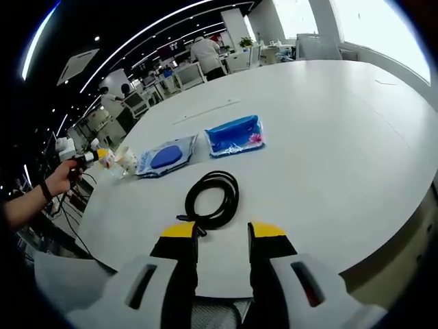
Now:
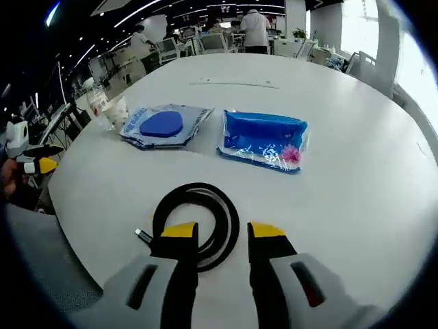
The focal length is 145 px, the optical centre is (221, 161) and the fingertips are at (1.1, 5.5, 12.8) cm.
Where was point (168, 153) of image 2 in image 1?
[179, 170]
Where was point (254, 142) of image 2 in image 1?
[230, 141]
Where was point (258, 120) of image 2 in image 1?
[228, 127]
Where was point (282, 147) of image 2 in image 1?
[248, 136]
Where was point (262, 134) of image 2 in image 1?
[234, 135]
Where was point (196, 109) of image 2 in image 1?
[186, 138]
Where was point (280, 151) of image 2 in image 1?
[248, 139]
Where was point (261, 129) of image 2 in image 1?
[232, 131]
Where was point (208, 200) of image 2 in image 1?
[217, 182]
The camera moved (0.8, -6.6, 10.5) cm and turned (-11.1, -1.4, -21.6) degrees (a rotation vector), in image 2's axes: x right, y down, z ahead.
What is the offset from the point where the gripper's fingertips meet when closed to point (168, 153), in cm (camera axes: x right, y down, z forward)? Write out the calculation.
Match in image 1: (179, 170)
Lens distortion: small
Without the rotation = (179, 170) rotated by (11.1, 1.4, 21.6) degrees = (187, 127)
Disparity in y = 127 − 153 = -26 px
Pixels from centre = 127 − 161 = -34 px
Depth = (focal length × move down − pixels from centre × move ahead) / disparity = (145 × (-6.6) − (-34) × 10.5) / (-26) = (-957 − (-357)) / (-26) = -600 / (-26) = 23.1 cm
Right of the camera ≈ -8.8 cm
Down from the camera ≈ -1.5 cm
From the fingertips = (right, down, depth) − fingertips = (-8.8, -1.5, 23.1) − (1.1, 5.5, 12.8) = (-9.9, -7.0, 10.3) cm
Would the fingertips close on that exact spot? no
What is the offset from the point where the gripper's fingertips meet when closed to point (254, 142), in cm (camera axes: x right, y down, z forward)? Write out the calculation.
Match in image 1: (230, 141)
Lens distortion: small
Without the rotation = (230, 141) rotated by (11.1, 1.4, 21.6) degrees = (246, 118)
Disparity in y = 118 − 142 = -24 px
Pixels from centre = 118 − 161 = -43 px
Depth = (focal length × move down − pixels from centre × move ahead) / disparity = (145 × (-6.6) − (-43) × 10.5) / (-24) = (-957 − (-451.5)) / (-24) = -505.5 / (-24) = 21.1 cm
Right of the camera ≈ 4.9 cm
Down from the camera ≈ -2.9 cm
From the fingertips = (right, down, depth) − fingertips = (4.9, -2.9, 21.1) − (1.1, 5.5, 12.8) = (3.8, -8.4, 8.3) cm
Would the fingertips close on that exact spot? no
